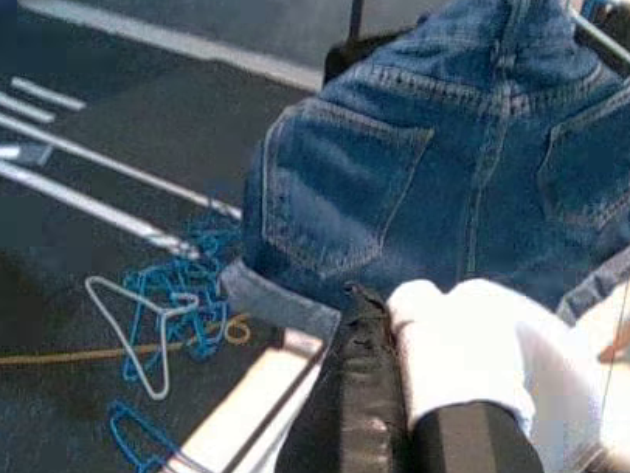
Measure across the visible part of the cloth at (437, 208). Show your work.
True span ≈ 36.7 cm
Opposite edges: (268, 320), (626, 84)
Span in pixels = √((626 - 268)² + (320 - 84)²) = 429 px
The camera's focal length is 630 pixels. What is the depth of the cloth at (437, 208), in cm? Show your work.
Depth = focal length × true span / span in pixels = 630 × 36.7 / 429 = 53.9 cm
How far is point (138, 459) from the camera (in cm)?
104.1
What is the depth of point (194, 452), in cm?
106.9
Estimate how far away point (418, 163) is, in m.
0.503
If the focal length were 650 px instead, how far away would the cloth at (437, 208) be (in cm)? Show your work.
Depth = focal length × true span / span in pixels = 650 × 36.7 / 429 = 55.6 cm
